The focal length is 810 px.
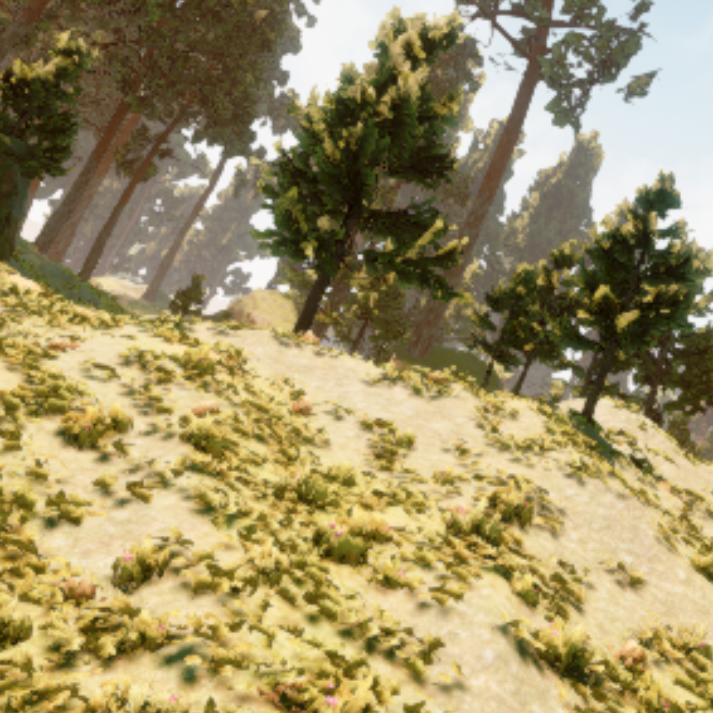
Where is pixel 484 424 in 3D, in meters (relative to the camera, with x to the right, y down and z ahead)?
(2.50, 1.17, 15.55)

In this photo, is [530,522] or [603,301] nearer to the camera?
[530,522]

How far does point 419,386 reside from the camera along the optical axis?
1620cm

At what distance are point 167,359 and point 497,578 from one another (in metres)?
6.87

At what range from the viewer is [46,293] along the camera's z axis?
17323 millimetres

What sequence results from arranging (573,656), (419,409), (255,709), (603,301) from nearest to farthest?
(255,709) < (573,656) < (419,409) < (603,301)

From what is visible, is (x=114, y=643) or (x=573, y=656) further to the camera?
(x=573, y=656)

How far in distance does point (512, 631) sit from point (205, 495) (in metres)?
3.86

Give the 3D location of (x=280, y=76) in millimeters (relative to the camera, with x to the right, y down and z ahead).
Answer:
(-7202, -27152, 75901)

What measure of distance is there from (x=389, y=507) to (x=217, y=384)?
12.2 feet

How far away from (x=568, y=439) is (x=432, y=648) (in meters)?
7.82

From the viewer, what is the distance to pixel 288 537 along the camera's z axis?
33.7ft

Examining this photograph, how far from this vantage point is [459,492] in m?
13.0

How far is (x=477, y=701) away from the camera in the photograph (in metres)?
8.58

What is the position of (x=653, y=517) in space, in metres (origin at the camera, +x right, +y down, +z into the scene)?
(5.32, 2.75, 14.57)

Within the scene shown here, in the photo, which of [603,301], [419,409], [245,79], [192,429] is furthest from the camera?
[245,79]

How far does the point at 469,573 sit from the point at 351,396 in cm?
602

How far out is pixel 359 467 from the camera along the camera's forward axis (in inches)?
533

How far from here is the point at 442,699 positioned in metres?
8.44

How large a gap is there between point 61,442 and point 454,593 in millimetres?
5383

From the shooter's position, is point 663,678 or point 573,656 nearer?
point 573,656

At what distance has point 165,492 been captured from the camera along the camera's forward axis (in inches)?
422

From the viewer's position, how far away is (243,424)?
43.2 feet
